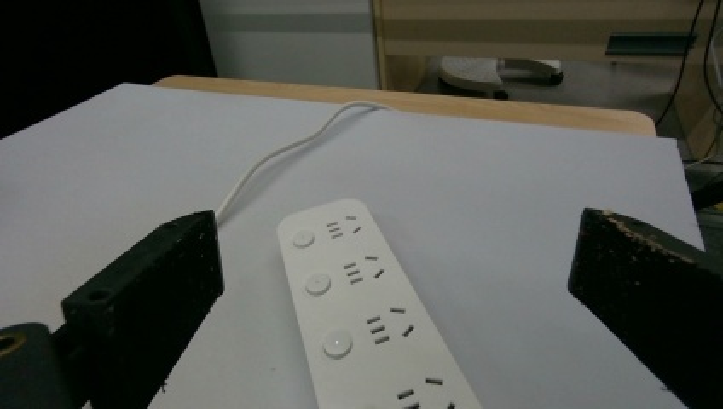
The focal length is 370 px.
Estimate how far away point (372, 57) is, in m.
1.481
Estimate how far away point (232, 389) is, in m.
0.207
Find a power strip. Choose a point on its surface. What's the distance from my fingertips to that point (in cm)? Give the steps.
Where the fingertips would meet: at (390, 225), depth ≈ 11.2 cm
Power strip: at (382, 365), depth ≈ 17.7 cm
Ahead = object depth - fingertip depth = 17.7 - 11.2 = 6.5 cm
Right of the fingertips ≈ 0.2 cm
Down from the fingertips ≈ 7.1 cm
Distance = √(ahead² + right² + down²) = √(6.5² + 0.2² + 7.1²) = 9.6 cm
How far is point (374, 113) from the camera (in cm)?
45.5
